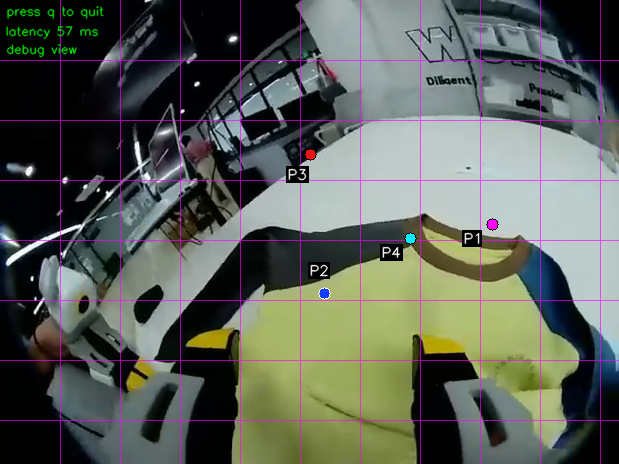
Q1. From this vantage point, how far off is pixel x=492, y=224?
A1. approx. 17.4 centimeters

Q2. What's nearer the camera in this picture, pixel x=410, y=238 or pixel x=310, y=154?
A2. pixel x=410, y=238

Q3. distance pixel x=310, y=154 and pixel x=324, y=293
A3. approx. 210.8 centimeters

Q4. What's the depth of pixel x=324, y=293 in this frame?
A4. approx. 19.5 centimeters

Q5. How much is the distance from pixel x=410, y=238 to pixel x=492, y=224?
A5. approx. 10.8 centimeters

